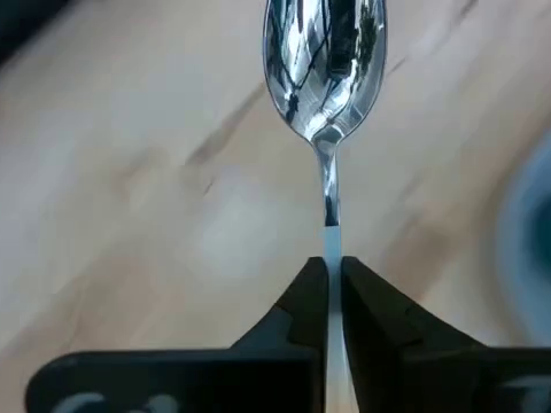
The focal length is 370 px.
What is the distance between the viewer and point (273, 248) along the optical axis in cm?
17.6

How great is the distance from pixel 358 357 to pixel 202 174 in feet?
0.40

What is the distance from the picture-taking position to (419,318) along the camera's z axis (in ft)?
0.22

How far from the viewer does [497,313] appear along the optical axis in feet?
0.57

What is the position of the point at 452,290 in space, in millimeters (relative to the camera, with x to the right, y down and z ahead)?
(87, 41, 175)

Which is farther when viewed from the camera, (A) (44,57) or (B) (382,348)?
(A) (44,57)

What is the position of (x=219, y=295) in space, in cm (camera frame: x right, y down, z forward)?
(-2.5, 4.1, 17.3)

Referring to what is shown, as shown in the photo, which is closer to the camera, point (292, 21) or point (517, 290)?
point (292, 21)

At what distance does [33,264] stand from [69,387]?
0.533 ft

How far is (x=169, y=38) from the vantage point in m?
0.19

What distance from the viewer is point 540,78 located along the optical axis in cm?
18.8

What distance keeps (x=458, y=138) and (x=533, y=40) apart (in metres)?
0.07

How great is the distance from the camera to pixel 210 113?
183mm

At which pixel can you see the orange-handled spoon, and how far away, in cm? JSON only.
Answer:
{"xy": [323, 57], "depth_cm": 9.7}

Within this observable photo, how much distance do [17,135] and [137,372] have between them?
18.5 cm

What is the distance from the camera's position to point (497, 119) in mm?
185

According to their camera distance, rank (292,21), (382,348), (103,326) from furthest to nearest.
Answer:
(103,326) → (292,21) → (382,348)

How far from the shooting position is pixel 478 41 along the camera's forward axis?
0.623ft
